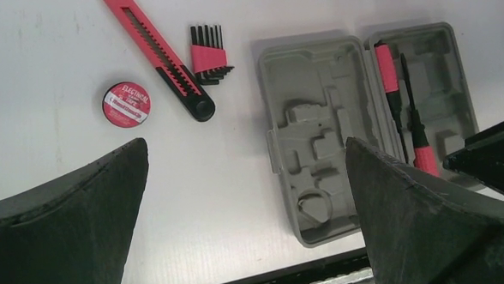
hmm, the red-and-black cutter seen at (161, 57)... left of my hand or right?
Left

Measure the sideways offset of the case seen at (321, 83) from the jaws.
Right by 0.079 m

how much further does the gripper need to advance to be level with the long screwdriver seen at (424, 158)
0.109 m

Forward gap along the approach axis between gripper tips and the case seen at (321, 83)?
0.165 m

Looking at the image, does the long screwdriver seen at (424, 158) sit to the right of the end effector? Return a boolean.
True

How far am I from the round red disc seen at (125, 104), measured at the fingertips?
0.195 m

